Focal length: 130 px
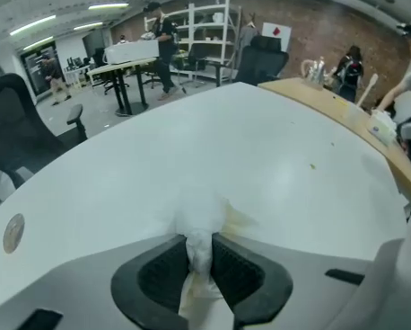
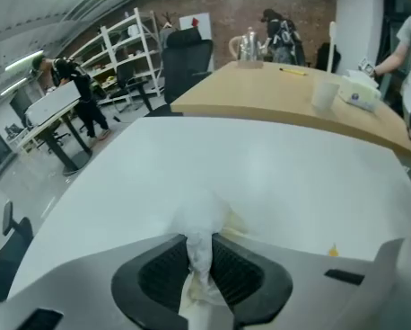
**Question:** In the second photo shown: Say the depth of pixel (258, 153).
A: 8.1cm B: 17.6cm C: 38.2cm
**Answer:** B

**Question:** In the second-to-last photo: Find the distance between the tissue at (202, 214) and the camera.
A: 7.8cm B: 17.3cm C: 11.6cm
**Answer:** C

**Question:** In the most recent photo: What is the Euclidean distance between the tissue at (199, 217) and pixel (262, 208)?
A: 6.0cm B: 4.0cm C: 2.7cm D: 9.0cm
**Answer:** A

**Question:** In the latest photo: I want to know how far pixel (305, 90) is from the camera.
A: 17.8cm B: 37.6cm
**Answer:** B

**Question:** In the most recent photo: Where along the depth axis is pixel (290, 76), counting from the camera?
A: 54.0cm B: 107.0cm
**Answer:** A

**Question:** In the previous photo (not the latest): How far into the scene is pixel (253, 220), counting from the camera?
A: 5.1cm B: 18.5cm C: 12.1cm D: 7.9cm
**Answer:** C

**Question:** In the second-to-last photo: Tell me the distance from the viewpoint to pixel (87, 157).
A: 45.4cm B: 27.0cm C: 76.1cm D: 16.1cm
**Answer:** D

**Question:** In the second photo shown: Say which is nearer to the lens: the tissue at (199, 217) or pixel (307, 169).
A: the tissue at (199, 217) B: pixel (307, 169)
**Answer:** A

